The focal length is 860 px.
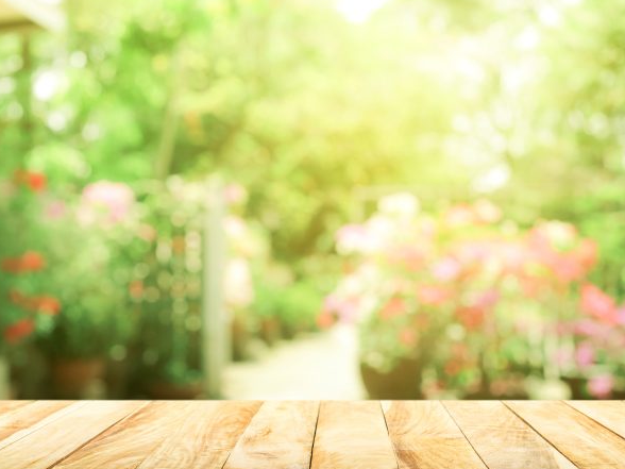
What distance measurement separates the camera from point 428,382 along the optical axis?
16.6 ft

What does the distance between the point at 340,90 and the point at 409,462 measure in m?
11.7

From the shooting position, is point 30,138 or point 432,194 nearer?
point 432,194

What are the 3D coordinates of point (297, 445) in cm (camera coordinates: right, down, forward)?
(-2, 32, 130)

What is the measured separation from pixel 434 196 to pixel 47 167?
3.77m

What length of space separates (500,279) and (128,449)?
3.97 meters

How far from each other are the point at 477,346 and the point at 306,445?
3.85 meters

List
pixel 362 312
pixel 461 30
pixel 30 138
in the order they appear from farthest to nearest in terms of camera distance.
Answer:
pixel 461 30, pixel 30 138, pixel 362 312

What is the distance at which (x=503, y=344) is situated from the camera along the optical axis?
5076 millimetres

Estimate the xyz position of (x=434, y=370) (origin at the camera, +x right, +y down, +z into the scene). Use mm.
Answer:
(710, 794, 5024)

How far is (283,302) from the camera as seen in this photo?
9232 millimetres

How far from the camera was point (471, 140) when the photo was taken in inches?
485

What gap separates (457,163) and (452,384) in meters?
8.47

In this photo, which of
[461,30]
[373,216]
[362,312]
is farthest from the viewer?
[461,30]

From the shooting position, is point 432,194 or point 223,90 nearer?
point 432,194

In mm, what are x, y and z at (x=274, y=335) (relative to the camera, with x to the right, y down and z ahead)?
(-393, 1050, 8900)

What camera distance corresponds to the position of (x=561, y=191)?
581cm

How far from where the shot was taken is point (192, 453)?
124 centimetres

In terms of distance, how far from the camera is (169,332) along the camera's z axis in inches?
225

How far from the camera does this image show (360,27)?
13.2 m

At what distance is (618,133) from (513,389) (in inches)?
241

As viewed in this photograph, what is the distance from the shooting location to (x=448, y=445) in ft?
4.26
